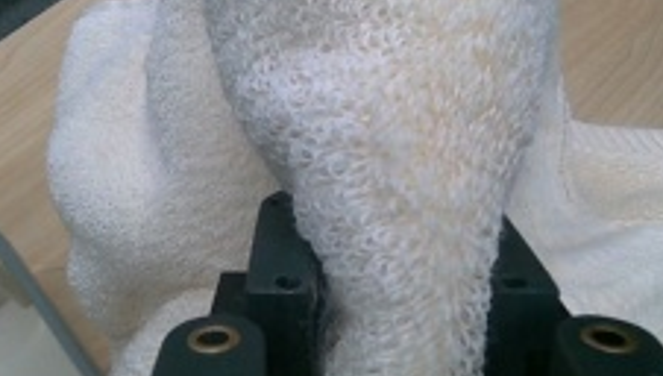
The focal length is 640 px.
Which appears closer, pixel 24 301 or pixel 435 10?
pixel 435 10

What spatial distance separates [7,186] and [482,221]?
38.1cm

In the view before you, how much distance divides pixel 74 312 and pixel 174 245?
248 millimetres

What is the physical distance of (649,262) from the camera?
0.122 metres

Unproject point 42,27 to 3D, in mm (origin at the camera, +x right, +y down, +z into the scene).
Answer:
(-211, -117, 458)

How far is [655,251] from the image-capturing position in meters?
0.126

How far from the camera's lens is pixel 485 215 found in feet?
0.280

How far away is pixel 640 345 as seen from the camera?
72mm

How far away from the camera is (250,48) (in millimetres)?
89

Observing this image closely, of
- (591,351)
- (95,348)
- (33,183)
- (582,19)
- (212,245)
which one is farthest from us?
(582,19)

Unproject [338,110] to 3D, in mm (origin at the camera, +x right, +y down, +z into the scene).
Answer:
(1, -10, 83)

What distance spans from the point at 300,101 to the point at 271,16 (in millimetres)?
13

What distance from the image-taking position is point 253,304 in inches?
3.12

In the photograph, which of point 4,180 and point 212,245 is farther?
point 4,180

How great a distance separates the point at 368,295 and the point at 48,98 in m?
0.404

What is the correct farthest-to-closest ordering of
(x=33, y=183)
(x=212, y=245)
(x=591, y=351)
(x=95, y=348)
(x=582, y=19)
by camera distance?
(x=582, y=19), (x=33, y=183), (x=95, y=348), (x=212, y=245), (x=591, y=351)

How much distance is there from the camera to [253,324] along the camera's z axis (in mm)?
75

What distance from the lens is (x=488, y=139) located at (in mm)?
86

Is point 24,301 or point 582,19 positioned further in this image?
point 582,19

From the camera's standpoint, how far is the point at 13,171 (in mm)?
399

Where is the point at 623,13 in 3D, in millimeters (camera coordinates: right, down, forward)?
(198, -118, 441)

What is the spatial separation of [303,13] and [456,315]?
1.75 inches

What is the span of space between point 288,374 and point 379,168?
0.094 ft
